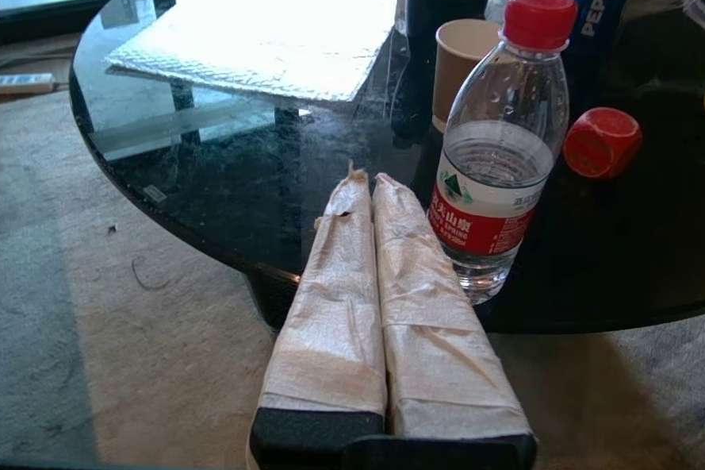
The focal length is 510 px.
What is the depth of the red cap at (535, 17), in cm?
24.0
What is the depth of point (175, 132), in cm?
51.1
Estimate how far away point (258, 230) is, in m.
0.418
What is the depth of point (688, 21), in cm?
72.2
